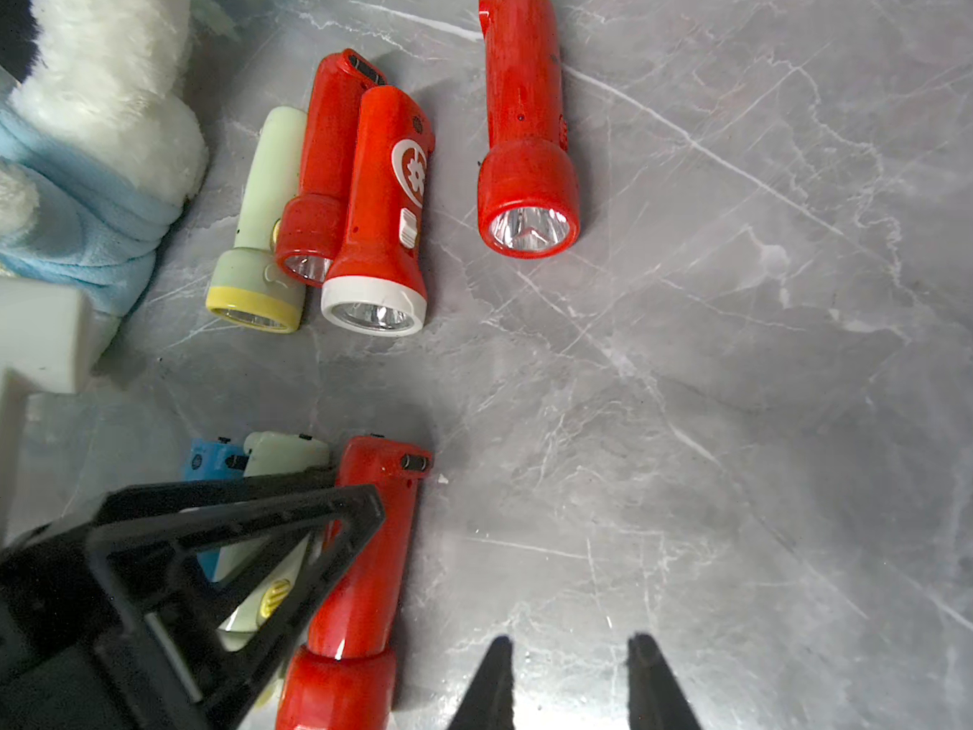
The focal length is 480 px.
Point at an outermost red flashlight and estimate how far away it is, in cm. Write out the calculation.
Pixel: (308, 241)
Edge pixels: (296, 277), (357, 53)
Size in the image = sqrt((357 - 296)**2 + (277 - 53)**2) = 232 px
True size ~ 12.3 cm
Distance = focal length * true size / size in the image = 480 * 12.3 / 232 = 25.4 cm
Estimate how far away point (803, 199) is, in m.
0.20
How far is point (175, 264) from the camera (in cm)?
35.5
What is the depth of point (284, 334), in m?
0.29
